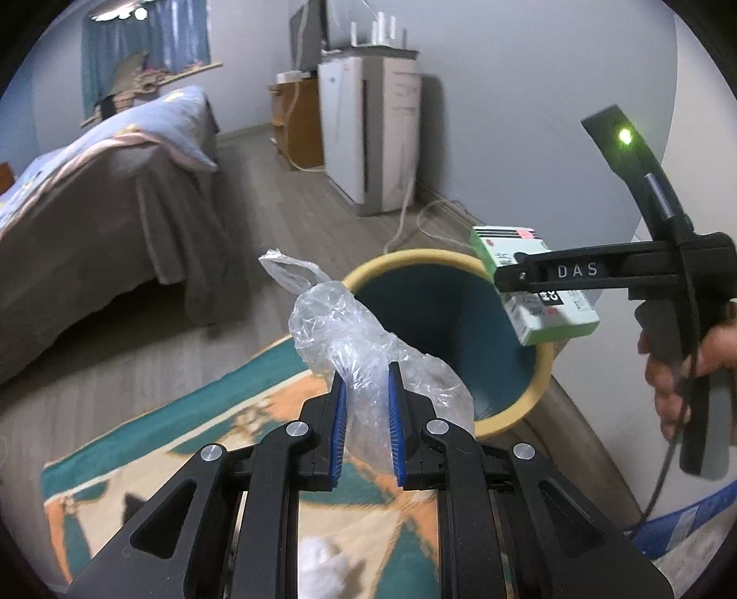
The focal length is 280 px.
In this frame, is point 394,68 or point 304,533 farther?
point 394,68

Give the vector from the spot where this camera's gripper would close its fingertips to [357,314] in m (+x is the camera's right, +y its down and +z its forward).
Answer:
(-0.006, -0.029, 0.014)

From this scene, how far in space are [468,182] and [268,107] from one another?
101.03 inches

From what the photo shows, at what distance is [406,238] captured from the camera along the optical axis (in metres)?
0.885

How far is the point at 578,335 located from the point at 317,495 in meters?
0.244

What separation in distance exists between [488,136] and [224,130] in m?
2.747

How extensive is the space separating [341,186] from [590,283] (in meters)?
1.072

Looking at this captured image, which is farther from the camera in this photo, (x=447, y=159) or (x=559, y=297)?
(x=447, y=159)

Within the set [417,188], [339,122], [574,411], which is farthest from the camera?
[417,188]

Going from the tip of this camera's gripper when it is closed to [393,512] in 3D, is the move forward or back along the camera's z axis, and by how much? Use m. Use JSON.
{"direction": "forward", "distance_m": 0.057}

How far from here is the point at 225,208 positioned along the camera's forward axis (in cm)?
109.3

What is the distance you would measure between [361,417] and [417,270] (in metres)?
0.304

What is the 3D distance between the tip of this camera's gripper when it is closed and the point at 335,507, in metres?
0.151

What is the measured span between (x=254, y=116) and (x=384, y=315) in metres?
2.953

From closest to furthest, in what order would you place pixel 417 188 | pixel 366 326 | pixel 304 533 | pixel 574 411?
pixel 366 326
pixel 304 533
pixel 574 411
pixel 417 188

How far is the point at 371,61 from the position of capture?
604 mm

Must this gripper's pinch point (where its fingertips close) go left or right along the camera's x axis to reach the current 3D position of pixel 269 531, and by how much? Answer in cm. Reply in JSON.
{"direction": "left", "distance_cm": 1.9}

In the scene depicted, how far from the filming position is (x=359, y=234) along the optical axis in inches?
35.49

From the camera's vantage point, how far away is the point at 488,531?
0.039 metres

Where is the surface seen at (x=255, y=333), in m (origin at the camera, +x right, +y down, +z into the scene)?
(-0.265, 0.068, 0.624)

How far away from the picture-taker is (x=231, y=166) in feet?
5.092

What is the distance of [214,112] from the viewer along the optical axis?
2.041 meters

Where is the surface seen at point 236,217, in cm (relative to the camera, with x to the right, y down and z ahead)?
(-54.2, -35.5, 102.7)

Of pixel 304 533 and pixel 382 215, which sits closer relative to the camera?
pixel 304 533

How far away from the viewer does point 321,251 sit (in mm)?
840

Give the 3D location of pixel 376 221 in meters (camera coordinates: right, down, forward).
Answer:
(0.025, -0.290, 0.962)

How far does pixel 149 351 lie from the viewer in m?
0.571
